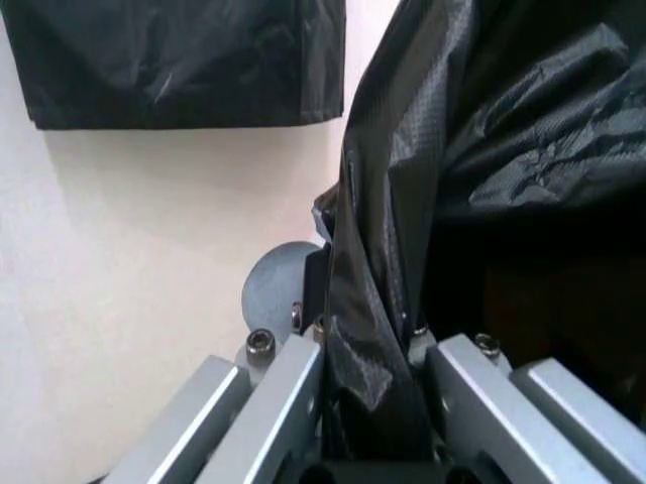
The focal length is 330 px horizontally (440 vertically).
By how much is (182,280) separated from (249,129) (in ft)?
0.52

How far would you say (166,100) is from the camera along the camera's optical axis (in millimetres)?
274

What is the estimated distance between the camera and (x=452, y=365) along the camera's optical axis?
0.259 ft

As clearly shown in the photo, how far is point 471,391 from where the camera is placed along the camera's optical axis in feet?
0.24

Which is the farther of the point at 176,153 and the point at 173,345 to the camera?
the point at 173,345

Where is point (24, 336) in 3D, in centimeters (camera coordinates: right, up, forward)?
(-29.7, -6.9, 32.6)

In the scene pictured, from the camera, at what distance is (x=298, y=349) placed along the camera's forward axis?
8.6 centimetres

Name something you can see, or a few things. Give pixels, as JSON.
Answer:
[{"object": "black film", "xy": [368, 334]}]

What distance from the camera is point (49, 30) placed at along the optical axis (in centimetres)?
24.0

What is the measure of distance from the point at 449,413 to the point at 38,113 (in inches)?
13.00

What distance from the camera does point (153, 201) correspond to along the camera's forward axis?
34.6 cm

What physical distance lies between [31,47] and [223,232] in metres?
0.21

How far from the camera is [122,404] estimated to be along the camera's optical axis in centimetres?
40.8

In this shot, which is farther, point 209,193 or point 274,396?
point 209,193

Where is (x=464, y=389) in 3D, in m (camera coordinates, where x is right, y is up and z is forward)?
(0.033, -0.025, 0.075)

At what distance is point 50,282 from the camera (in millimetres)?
322

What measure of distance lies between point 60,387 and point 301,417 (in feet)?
1.35

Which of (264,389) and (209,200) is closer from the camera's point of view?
(264,389)
